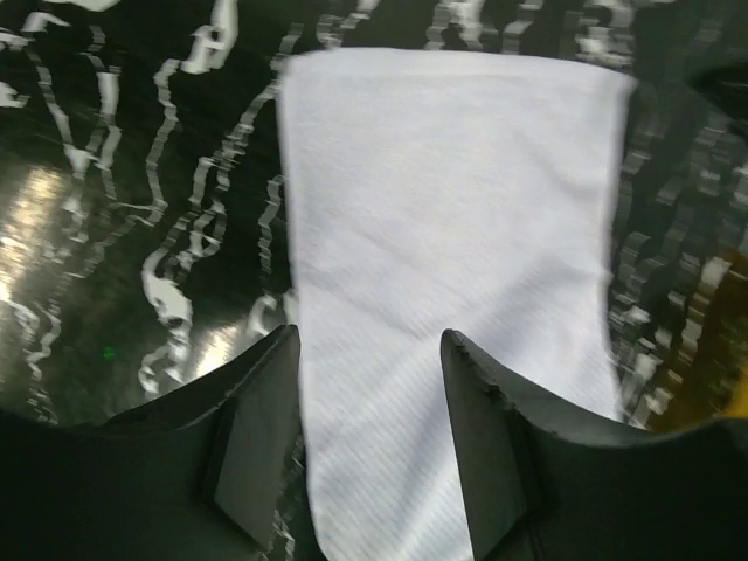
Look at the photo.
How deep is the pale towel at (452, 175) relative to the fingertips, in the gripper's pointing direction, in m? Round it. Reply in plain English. In the pointing direction, the distance still to close between the jaws and the pale towel is 0.14 m.
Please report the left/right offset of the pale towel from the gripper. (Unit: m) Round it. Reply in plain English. For the fingers to line up with the pale towel, the hand should shift 0.05 m to the right.
